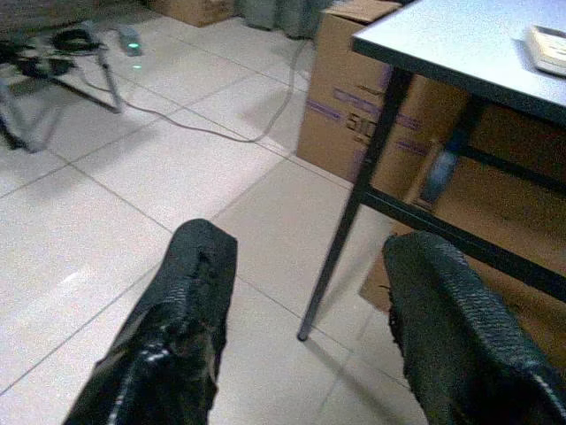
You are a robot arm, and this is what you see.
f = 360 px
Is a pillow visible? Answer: no
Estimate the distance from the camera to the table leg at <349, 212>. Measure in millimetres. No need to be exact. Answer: 613
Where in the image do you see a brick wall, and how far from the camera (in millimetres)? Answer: not in view
